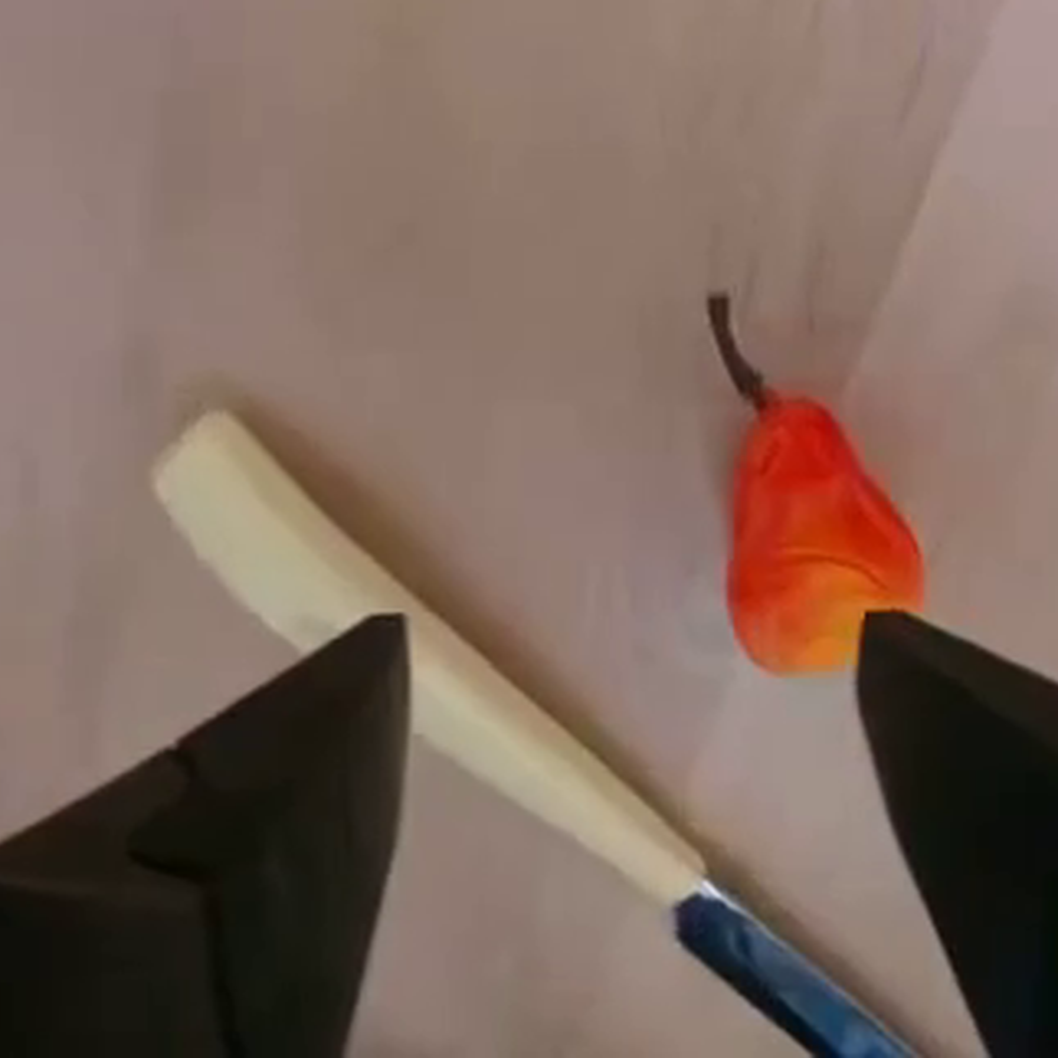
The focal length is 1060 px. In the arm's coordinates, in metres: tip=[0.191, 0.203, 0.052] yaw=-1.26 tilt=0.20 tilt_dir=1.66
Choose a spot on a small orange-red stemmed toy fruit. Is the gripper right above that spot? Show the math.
Small orange-red stemmed toy fruit: at (827, 565)
Where the gripper would land: (668, 491)
Gap right in the picture: about 0.022 m
Gap up in the picture: about -0.002 m
Picture right, in the arm's axes = (cos(yaw), sin(yaw)) = (cos(-1.26), sin(-1.26)) = (0.306, -0.952)
Picture up, in the arm's axes = (-sin(yaw), cos(yaw)) = (0.952, 0.306)
Move = gap right * picture right + gap up * picture up = 0.022 * (0.306, -0.952) + (-0.002) * (0.952, 0.306) = (0.005, -0.022) m
New position = tip + move = (0.191, 0.203) + (0.005, -0.022) = (0.196, 0.181) m
Distance to move = sqrt(0.005^2 + (-0.022)^2) = 0.023 m
Lined up (within 0.02 m)? 0.023 >= 0.02, so no
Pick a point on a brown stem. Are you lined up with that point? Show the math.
Brown stem: at (745, 375)
Where the gripper would land: (668, 491)
Gap right in the picture: about 0.010 m
Gap up in the picture: about 0.018 m
Picture right, in the arm's axes = (cos(yaw), sin(yaw)) = (cos(-1.26), sin(-1.26)) = (0.306, -0.952)
Picture up, in the arm's axes = (-sin(yaw), cos(yaw)) = (0.952, 0.306)
Move = gap right * picture right + gap up * picture up = 0.010 * (0.306, -0.952) + 0.018 * (0.952, 0.306) = (0.020, -0.004) m
New position = tip + move = (0.191, 0.203) + (0.020, -0.004) = (0.211, 0.199) m
Distance to move = sqrt(0.020^2 + (-0.004)^2) = 0.02040 m
Lined up (within 0.02 m)? 0.02040 >= 0.02, so no
